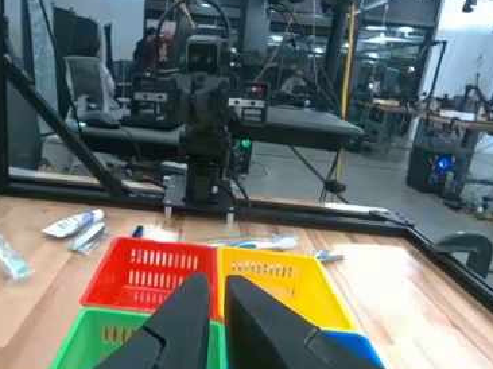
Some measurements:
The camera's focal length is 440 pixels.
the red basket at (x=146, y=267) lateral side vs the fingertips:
left
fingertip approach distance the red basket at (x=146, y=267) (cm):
34
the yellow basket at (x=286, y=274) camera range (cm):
49
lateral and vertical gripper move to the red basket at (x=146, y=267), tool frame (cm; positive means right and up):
(-5, -17)
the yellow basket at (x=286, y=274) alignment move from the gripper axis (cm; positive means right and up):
(+10, -18)
